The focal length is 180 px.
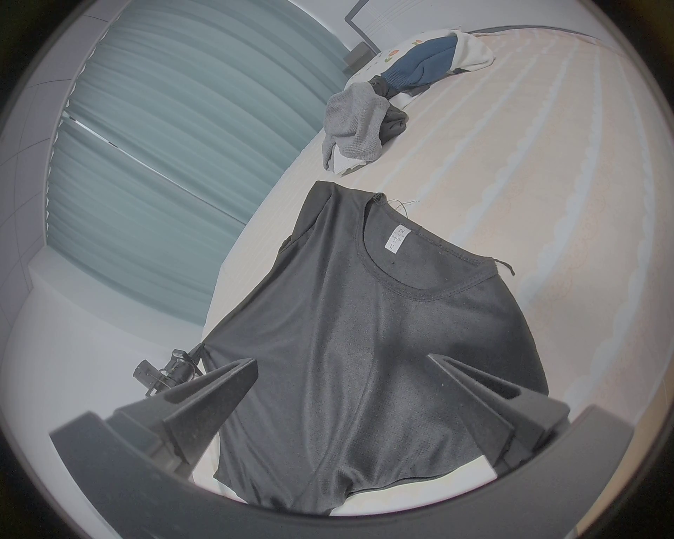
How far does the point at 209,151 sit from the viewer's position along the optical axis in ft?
3.415

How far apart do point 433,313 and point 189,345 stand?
106.82 inches

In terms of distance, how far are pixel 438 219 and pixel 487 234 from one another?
5.3 cm

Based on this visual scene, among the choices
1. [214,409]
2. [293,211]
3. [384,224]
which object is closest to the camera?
[214,409]

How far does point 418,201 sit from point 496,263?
11.5 centimetres

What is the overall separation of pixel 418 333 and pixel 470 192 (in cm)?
14.8

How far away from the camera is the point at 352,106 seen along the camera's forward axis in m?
0.270

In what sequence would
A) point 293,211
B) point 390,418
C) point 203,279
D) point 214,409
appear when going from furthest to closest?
point 203,279
point 293,211
point 390,418
point 214,409

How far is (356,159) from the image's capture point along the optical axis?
0.318 metres

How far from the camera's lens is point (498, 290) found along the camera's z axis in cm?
10.3

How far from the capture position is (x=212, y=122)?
3.024 ft

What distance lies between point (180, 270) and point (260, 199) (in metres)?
1.146

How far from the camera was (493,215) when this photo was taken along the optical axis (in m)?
0.127

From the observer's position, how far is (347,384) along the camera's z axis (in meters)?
0.155

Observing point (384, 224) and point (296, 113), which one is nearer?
point (384, 224)

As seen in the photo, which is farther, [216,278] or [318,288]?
[216,278]

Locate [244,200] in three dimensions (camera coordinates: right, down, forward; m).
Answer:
(-0.770, -0.582, 1.369)

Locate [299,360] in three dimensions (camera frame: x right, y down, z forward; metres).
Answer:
(-0.048, 0.117, 0.218)

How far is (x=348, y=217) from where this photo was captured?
0.902 ft

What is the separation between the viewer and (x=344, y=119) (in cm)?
29.8

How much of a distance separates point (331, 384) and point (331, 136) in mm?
472

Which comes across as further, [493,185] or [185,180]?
[185,180]

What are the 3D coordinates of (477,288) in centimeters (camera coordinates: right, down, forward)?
(10.7, 1.4, 11.5)
